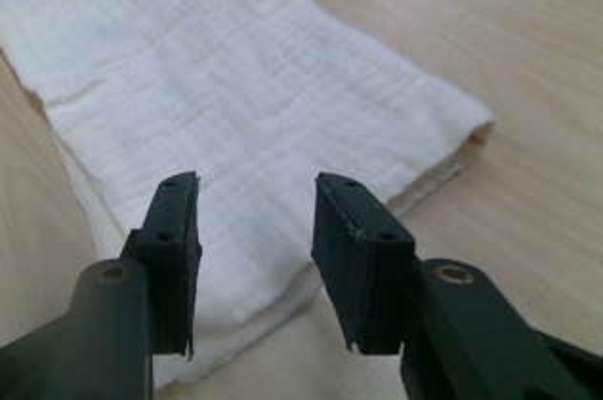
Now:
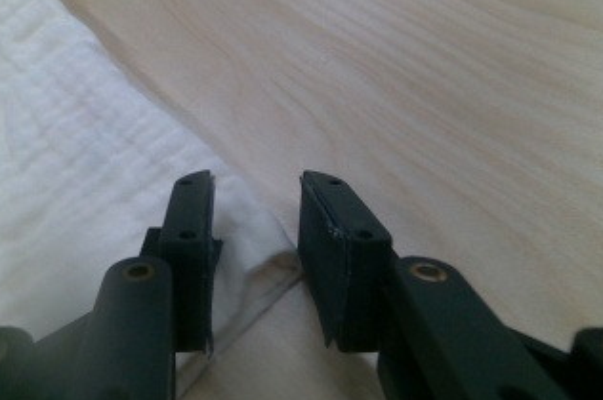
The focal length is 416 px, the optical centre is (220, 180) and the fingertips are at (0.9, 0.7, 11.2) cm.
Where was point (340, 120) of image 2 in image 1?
[485, 51]
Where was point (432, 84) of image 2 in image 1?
[553, 27]
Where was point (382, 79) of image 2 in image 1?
[513, 25]
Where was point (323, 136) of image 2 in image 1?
[473, 60]
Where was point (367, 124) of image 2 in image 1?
[506, 52]
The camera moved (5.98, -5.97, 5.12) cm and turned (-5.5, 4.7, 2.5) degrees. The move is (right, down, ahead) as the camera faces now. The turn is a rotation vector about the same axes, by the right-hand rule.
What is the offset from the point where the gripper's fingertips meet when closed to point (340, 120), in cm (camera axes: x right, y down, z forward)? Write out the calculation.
Match in image 1: (485, 51)
Lens distortion: small
With the camera's turn undone = (485, 51) rotated by (5.5, -4.7, -2.5) degrees = (441, 2)
Parallax in y = 2 - 120 = -118 px
Pixels from centre = 2 - 180 = -178 px
Depth = (focal length · move down - pixels from centre · move ahead) / parallax = (416 · (-5.97) - (-178) · 5.12) / (-118) = (-2483.52 - (-911.36)) / (-118) = -1572.16 / (-118) = 13.3 cm
Right of the camera = (x - centre x) · depth / focal length = (340 - 220) · 13.3 / 416 = 3.8 cm
Down from the camera = (y - centre y) · depth / focal length = (120 - 180) · 13.3 / 416 = -1.9 cm
From the fingertips = (right, down, depth) - fingertips = (3.8, -1.9, 13.3) - (0.9, 0.7, 11.2) = (2.9, -2.6, 2.1) cm
If I closed now, would that point be between the fingertips? no
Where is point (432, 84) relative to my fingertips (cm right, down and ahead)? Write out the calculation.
Match in image 1: (553, 27)
Lens distortion: small
With the camera's turn undone = (553, 27) rotated by (5.5, -4.7, -2.5) degrees = (505, -23)
Parallax in y = -23 - 84 = -107 px
Pixels from centre = -23 - 180 = -203 px
Depth = (focal length · move down - pixels from centre · move ahead) / parallax = (416 · (-5.97) - (-203) · 5.12) / (-107) = (-2483.52 - (-1039.36)) / (-107) = -1444.16 / (-107) = 13.5 cm
Right of the camera = (x - centre x) · depth / focal length = (432 - 220) · 13.5 / 416 = 6.9 cm
Down from the camera = (y - centre y) · depth / focal length = (84 - 180) · 13.5 / 416 = -3.1 cm
From the fingertips = (right, down, depth) - fingertips = (6.9, -3.1, 13.5) - (0.9, 0.7, 11.2) = (6.0, -3.8, 2.3) cm
If I closed now, would that point be between the fingertips? no
